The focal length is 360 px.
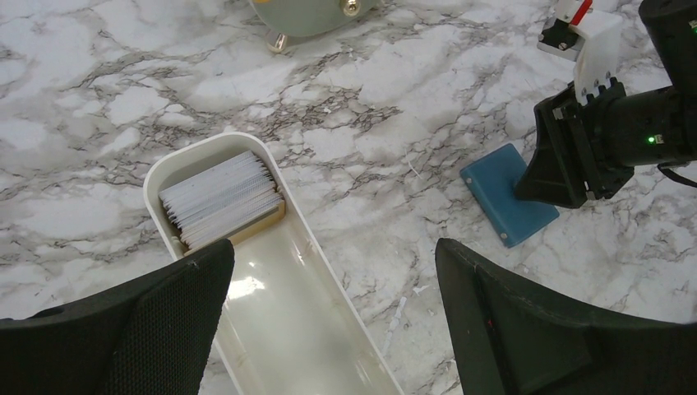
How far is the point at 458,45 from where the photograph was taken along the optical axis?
1.580 feet

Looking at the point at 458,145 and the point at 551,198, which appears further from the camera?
the point at 458,145

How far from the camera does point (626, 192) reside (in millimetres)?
461

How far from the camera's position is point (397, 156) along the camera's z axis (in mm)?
411

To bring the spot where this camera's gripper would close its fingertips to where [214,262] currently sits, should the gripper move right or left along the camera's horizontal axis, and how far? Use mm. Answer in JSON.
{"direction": "left", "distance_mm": 41}

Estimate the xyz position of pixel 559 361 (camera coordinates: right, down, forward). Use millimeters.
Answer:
(37, 29, 63)

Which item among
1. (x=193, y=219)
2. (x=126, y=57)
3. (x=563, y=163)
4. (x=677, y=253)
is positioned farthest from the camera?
(x=677, y=253)

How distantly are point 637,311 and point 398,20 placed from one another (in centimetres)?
46.4

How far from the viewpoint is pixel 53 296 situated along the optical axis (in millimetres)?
304

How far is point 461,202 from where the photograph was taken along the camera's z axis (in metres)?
0.41

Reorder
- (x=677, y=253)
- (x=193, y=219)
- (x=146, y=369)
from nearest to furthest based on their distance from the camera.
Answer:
1. (x=146, y=369)
2. (x=193, y=219)
3. (x=677, y=253)

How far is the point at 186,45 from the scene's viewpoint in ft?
1.32

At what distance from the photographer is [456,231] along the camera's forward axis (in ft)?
1.30

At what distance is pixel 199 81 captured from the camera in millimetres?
391

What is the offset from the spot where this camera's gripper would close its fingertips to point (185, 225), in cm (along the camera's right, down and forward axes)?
(-12.8, 0.1, 13.9)

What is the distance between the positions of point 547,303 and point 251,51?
42.3 cm

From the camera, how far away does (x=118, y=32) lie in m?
0.39

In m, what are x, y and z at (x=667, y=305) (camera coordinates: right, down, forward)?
(0.378, 0.124, 0.422)

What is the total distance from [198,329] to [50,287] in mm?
288

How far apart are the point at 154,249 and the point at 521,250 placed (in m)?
0.39

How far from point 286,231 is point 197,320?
0.24 metres

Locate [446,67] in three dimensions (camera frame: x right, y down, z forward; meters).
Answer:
(0.125, -0.177, 0.466)

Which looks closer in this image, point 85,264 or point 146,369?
point 146,369

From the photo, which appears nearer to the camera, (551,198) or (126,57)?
(551,198)

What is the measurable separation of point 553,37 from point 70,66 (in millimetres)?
464

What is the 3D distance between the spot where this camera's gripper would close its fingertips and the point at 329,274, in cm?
15.4

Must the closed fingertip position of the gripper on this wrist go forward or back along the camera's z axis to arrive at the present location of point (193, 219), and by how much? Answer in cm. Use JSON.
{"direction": "forward", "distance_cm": 14.1}
